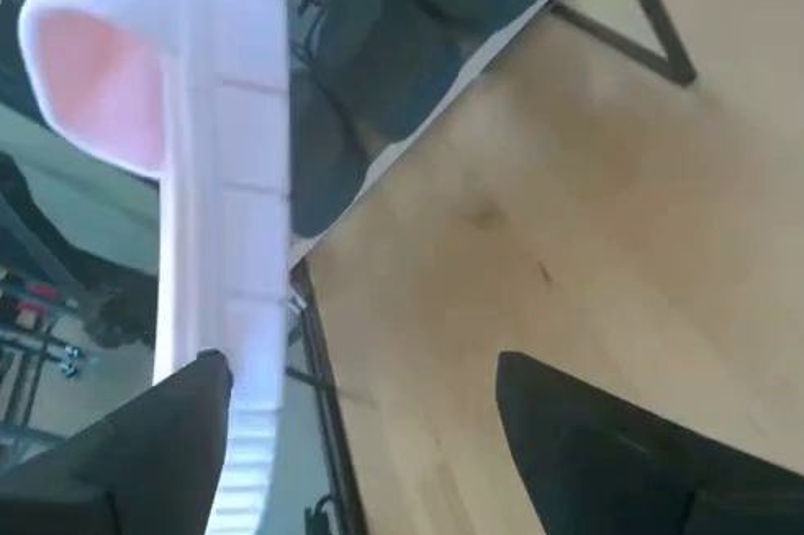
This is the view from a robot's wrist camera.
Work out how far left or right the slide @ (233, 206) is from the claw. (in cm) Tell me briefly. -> Just about 3.2 centimetres to the left.
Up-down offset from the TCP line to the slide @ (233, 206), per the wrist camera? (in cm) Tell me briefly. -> 3.0 centimetres up relative to the gripper axis.
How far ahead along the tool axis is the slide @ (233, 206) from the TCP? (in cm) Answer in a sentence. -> I'd say 2.4 centimetres.
